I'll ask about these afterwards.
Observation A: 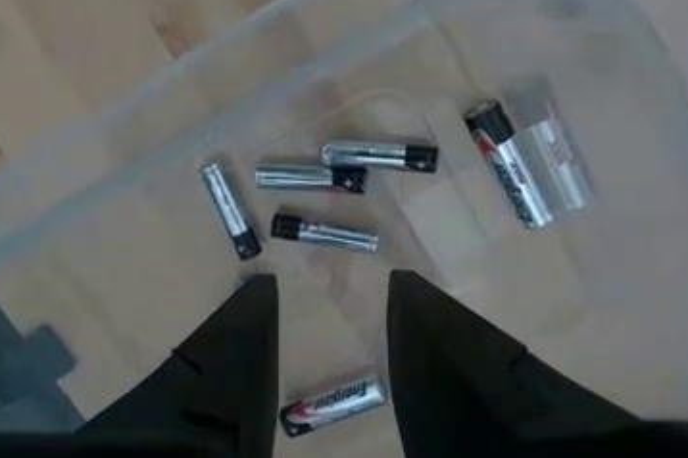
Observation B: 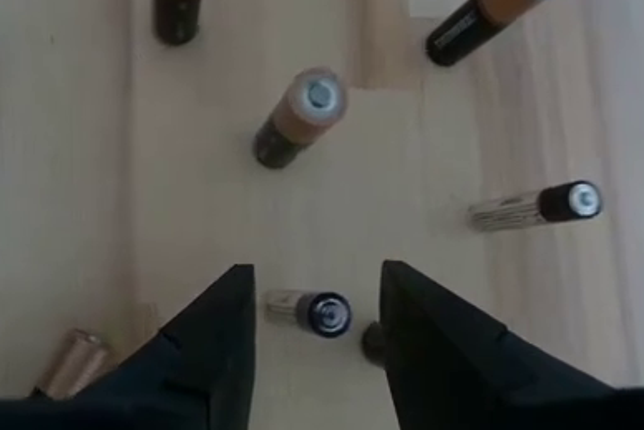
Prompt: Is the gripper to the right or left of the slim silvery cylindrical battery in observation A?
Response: right

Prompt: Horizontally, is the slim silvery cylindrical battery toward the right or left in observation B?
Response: right

